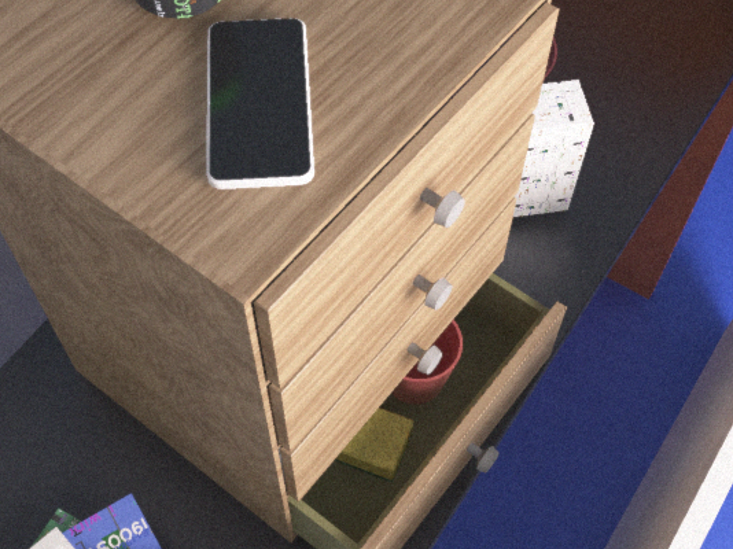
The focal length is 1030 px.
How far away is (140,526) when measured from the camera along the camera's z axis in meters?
1.003

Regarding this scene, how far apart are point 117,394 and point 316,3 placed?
0.518 m

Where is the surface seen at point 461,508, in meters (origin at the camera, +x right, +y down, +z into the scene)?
(0.187, 0.459, 2.023)

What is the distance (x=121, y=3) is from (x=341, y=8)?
0.526ft

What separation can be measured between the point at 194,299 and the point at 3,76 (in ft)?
0.689

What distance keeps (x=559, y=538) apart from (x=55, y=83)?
1.548 meters

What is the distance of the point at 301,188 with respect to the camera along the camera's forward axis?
66.8cm

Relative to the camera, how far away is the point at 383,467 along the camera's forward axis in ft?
3.421

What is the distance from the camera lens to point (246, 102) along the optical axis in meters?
0.694

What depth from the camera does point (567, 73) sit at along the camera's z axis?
1371 mm

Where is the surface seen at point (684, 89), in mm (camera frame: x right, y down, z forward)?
(420, -244, 1357)

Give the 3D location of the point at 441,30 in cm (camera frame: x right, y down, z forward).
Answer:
(5.4, -17.5, 74.0)

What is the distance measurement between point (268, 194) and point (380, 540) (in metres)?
0.397

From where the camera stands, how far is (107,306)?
2.776 ft

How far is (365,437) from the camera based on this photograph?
1.058m

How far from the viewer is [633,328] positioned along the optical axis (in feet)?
7.317

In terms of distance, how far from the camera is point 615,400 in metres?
2.143
